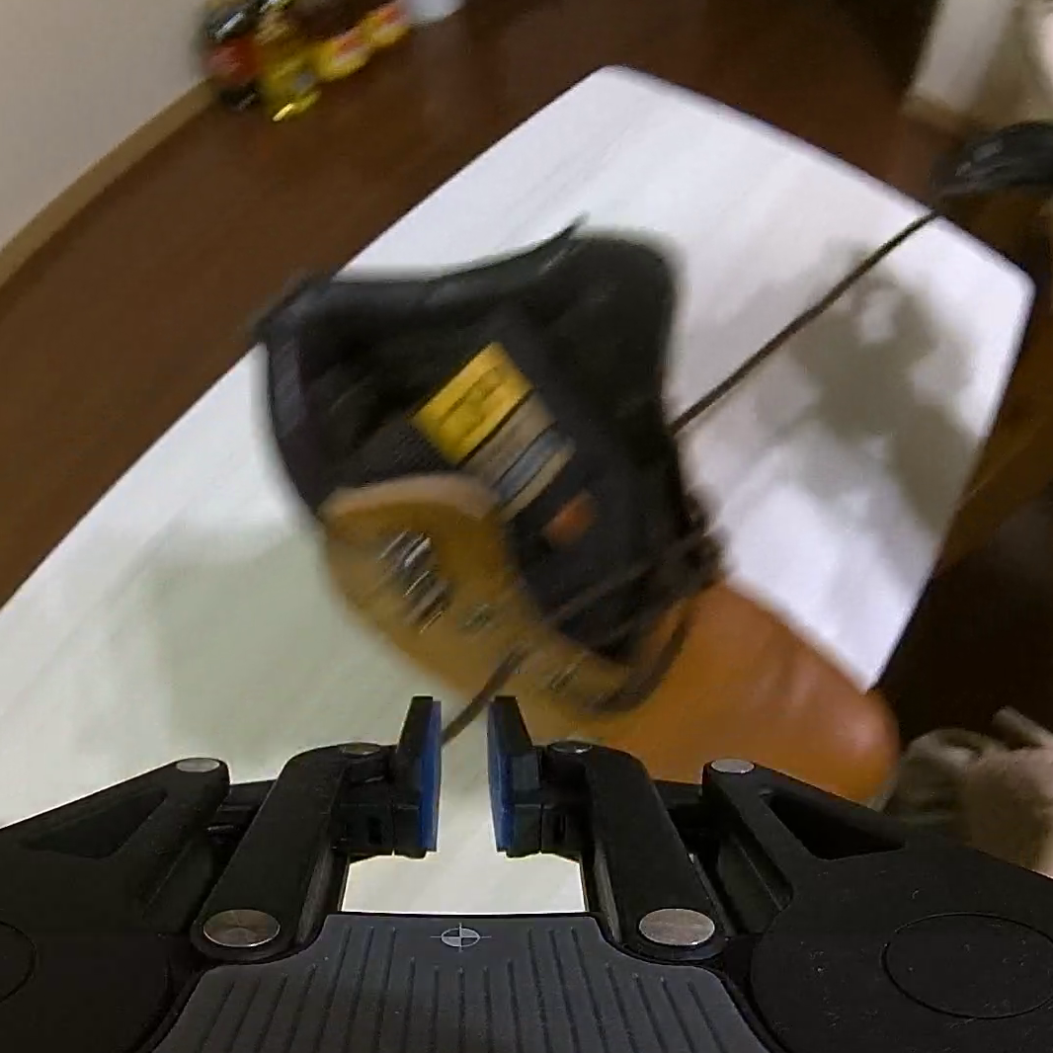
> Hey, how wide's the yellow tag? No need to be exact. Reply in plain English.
Width-wise, the yellow tag comes in at 2 cm.
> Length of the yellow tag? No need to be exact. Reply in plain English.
Judging from the image, the yellow tag is about 3 cm long.
